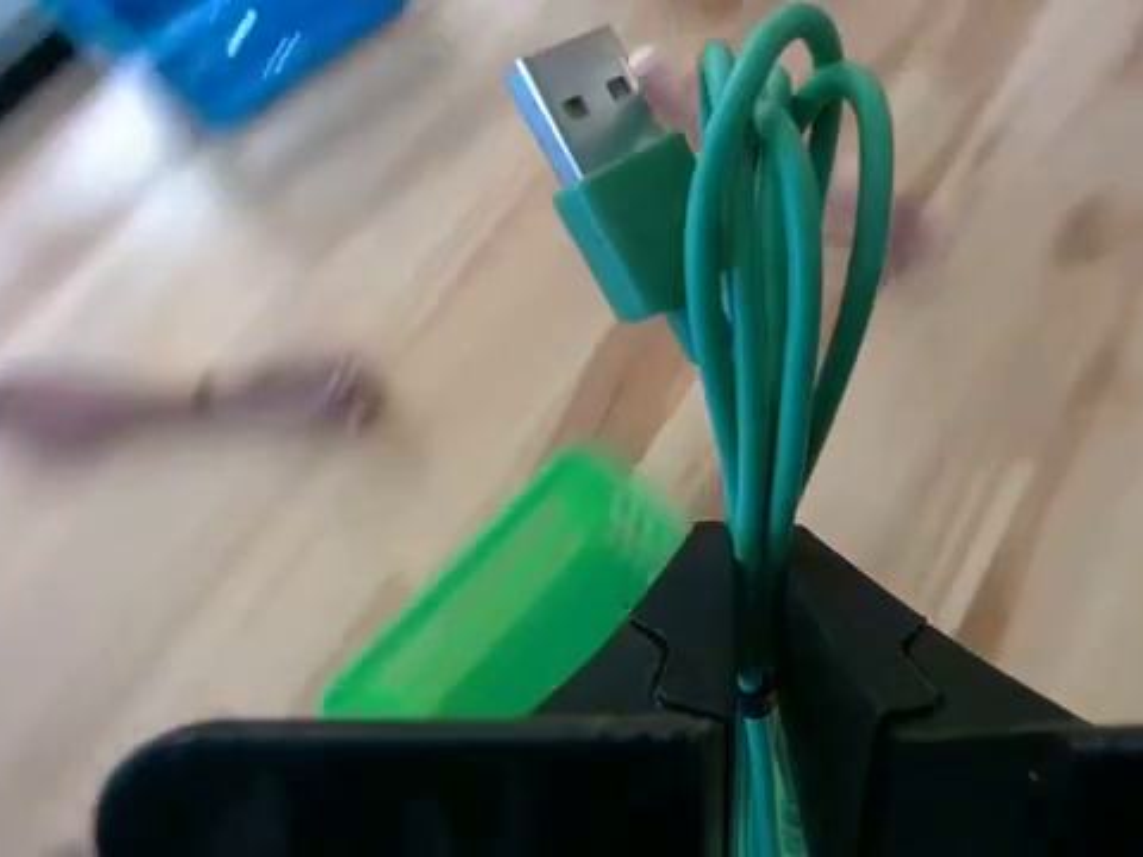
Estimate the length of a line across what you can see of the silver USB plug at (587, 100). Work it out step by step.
Actual span: about 1.3 cm
Endpoints: (531, 128), (634, 77)
Span in pixels = sqrt((634 - 531)^2 + (128 - 77)^2) = 115 px
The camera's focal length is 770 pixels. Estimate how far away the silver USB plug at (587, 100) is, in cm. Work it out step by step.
Depth = focal length * actual span / span in pixels = 770 * 1.3 / 115 = 8.7 cm
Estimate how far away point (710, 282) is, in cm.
8.4
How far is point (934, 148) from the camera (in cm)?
35.4
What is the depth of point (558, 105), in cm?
8.6
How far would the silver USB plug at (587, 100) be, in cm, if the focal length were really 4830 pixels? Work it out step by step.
Depth = focal length * actual span / span in pixels = 4830 * 1.3 / 115 = 54.6 cm
